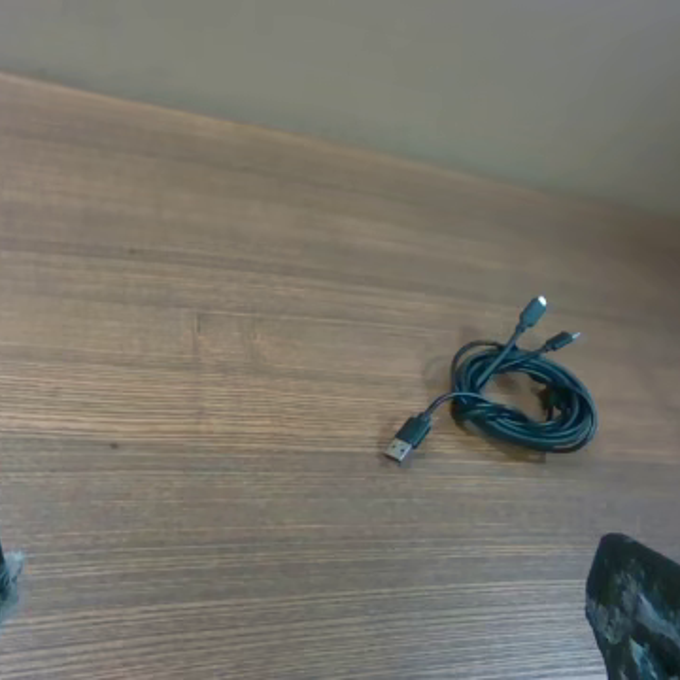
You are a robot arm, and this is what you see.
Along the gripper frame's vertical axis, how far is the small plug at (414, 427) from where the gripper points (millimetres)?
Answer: Down 131 millimetres.
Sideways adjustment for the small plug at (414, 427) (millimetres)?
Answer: Right 64 millimetres.
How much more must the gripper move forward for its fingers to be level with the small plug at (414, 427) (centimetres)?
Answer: 23.0 centimetres.
